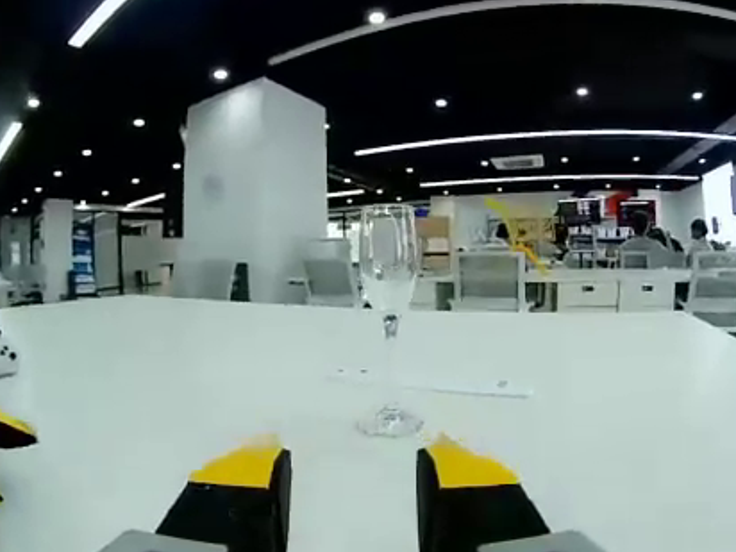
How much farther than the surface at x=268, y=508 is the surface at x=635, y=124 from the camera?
About 3.68 m

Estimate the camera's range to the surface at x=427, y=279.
About 2.30 m

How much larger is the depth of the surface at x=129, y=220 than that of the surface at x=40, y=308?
About 3.38 m

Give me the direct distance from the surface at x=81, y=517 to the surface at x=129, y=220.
About 5.40 m

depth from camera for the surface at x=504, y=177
About 4.88 m

